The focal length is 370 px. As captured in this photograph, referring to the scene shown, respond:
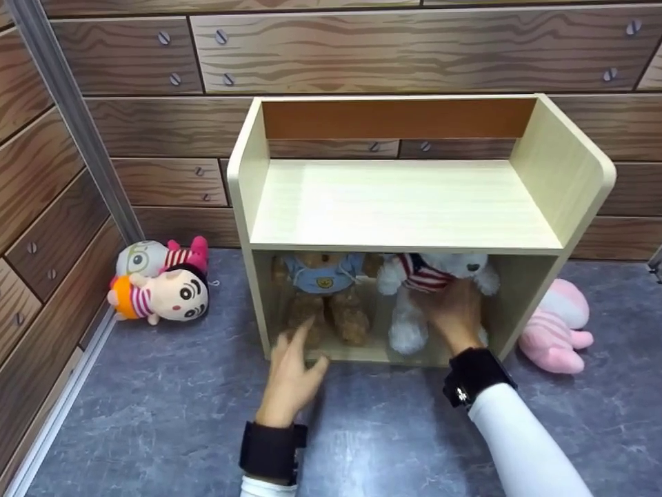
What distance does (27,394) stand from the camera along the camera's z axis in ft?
1.948

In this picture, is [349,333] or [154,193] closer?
[349,333]

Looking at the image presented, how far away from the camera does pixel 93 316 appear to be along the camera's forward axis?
0.758 metres

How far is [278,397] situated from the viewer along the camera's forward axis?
476 millimetres

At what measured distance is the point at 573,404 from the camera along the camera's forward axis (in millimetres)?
639

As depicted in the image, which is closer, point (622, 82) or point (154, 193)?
point (622, 82)

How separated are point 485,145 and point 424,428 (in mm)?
496

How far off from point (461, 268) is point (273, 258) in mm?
303

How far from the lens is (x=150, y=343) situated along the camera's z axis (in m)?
0.695

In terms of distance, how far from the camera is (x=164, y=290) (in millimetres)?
669

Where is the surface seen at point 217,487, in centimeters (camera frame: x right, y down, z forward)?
(-16.5, 34.4, 53.6)

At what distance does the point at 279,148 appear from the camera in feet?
2.365

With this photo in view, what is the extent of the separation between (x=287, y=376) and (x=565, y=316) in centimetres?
50.9

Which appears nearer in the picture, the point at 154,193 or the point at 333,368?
the point at 333,368

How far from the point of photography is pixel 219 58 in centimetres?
60.1

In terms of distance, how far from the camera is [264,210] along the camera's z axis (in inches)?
20.19

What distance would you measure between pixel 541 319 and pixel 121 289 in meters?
0.745

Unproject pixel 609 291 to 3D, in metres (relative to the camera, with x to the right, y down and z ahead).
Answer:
(0.563, 0.087, 0.811)

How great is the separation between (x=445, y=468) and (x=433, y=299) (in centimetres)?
24.3

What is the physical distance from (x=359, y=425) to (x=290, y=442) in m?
0.178

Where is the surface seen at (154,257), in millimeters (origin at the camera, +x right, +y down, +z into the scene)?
(-368, 18, 756)
